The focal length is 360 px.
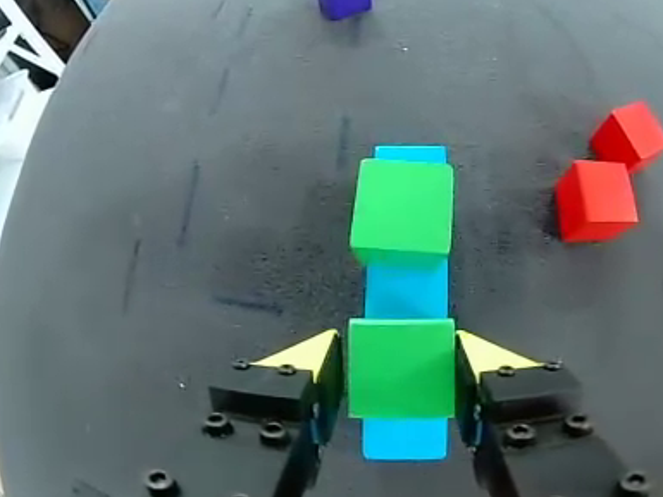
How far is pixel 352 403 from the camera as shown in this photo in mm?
97

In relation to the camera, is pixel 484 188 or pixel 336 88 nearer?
pixel 484 188

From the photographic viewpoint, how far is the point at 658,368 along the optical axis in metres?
0.124

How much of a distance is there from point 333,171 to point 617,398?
7.40 inches

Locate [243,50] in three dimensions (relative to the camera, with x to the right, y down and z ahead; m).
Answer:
(-0.065, -0.131, 0.216)

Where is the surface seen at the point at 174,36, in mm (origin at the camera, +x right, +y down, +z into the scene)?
(-134, -160, 235)

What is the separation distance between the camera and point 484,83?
0.181 meters

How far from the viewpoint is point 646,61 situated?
0.542 feet

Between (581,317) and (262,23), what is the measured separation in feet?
0.893

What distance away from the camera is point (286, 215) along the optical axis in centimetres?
17.9

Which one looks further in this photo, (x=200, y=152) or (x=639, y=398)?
(x=200, y=152)

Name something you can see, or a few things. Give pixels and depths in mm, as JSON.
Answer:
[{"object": "green cube", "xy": [400, 374], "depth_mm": 96}]

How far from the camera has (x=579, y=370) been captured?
135mm

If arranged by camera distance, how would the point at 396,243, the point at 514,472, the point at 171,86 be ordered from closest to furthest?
the point at 514,472 → the point at 396,243 → the point at 171,86

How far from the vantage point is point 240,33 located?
222 millimetres

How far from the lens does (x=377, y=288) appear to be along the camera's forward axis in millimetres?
133

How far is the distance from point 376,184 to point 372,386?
61mm

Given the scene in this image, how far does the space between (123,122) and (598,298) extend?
31.2cm
